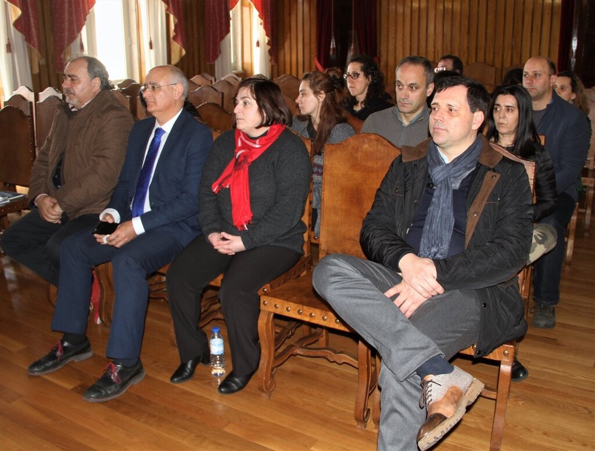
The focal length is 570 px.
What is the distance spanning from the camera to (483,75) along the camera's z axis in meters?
8.15

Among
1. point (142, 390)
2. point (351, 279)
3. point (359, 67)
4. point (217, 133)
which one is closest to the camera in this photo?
point (351, 279)

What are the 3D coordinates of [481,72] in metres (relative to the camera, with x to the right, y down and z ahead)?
(2.63, -2.18, 8.16)

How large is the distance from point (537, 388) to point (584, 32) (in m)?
6.88

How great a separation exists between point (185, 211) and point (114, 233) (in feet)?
1.12

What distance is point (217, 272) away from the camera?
253 centimetres

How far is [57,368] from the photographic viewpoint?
8.63 ft

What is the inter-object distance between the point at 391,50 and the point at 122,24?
4.25 metres

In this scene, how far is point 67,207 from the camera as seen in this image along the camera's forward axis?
9.86 feet

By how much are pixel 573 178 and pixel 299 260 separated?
1603 millimetres

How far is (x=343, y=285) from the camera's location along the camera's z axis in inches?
75.7

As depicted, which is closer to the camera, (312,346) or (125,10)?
(312,346)

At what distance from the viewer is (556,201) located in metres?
2.59

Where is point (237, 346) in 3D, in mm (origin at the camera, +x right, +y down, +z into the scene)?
(-252, 505, 2389)

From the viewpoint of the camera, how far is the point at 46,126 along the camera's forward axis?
4.24 metres

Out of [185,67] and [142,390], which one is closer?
[142,390]

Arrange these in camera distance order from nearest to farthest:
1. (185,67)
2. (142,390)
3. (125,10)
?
(142,390)
(125,10)
(185,67)

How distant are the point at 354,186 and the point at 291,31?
8.36 metres

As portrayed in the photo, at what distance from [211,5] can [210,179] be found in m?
7.87

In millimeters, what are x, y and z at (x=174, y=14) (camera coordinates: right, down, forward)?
(-1962, -3347, 9062)

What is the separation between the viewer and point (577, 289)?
11.3ft

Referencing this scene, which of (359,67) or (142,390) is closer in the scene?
(142,390)

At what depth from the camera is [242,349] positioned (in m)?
2.40
